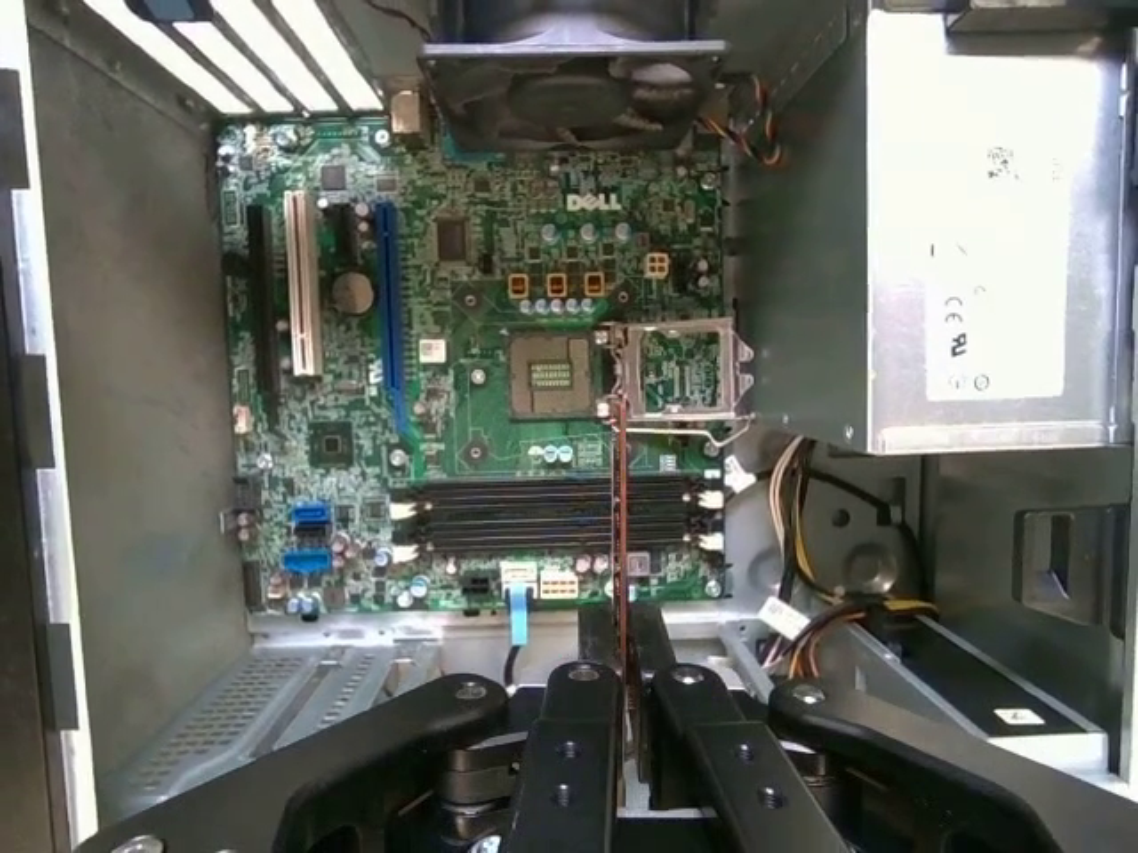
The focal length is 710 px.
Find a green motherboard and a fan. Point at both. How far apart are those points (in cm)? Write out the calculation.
Green motherboard: at (452, 372), depth ~ 34.8 cm
Fan: at (575, 84), depth ~ 22.9 cm
Offset in the image plane ~ 10.3 cm
Depth offset = 34.8 - 22.9 = 11.9 cm
Straight-line distance = sqrt(offset in the image plane**2 + depth offset**2) = sqrt(10.3**2 + 11.9**2) = 15.7 cm
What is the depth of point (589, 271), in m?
0.344
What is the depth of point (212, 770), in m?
0.249
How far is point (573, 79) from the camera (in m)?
0.225
